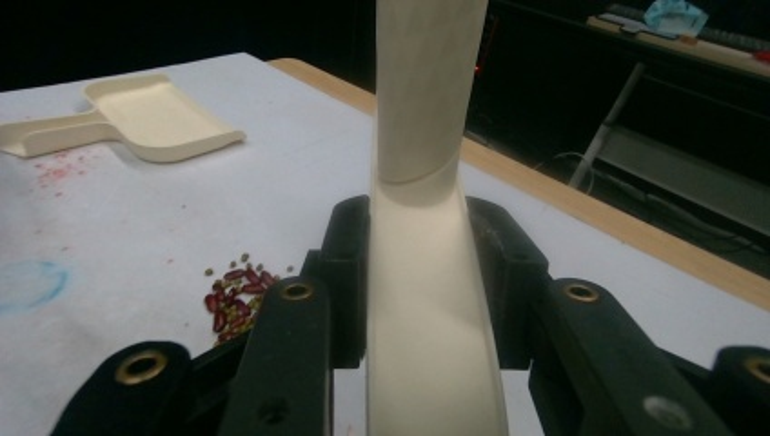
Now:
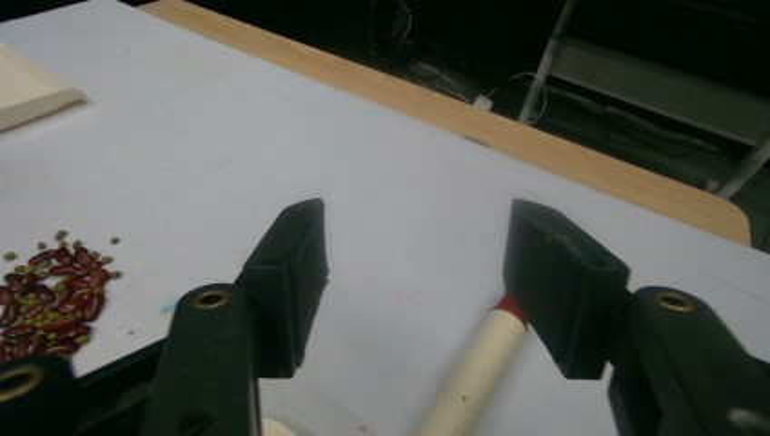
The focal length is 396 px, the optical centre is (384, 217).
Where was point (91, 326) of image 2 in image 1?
hidden
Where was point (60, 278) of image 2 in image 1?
[253, 296]
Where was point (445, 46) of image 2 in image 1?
[496, 119]
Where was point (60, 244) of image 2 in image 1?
[247, 265]
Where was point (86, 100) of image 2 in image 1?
[244, 141]
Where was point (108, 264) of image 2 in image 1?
hidden
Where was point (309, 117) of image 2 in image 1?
hidden
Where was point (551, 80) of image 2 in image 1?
[597, 163]
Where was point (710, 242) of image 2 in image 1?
out of view
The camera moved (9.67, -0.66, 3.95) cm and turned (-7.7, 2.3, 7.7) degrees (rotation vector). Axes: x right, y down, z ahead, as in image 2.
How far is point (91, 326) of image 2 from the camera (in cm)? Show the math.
In image 1: hidden, so can't triangulate
Estimated depth ~ 21.4 cm
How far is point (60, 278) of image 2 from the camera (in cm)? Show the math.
In image 1: (253, 296)
Lens distortion: small
Without the rotation = (253, 296) rotated by (7.7, -2.3, -7.7) degrees = (246, 260)
Parallax in x = 246 - 60 = 186 px
Pixels from centre = 246 - 384 = -138 px
Depth = (focal length * move right - pixels from centre * move ahead) / parallax = (396 * 9.67 - (-138) * 3.95) / 186 = (3829.32 - (-545.1)) / 186 = 4374.42 / 186 = 23.5 cm
